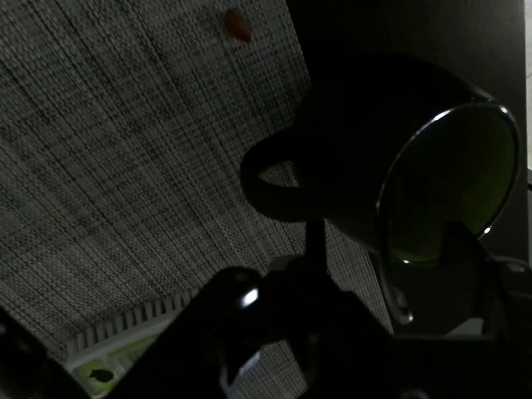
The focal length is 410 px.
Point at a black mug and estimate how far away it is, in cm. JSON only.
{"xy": [398, 143], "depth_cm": 17.0}
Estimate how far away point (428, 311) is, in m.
0.412
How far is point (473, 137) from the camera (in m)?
0.191
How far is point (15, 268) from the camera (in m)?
0.232
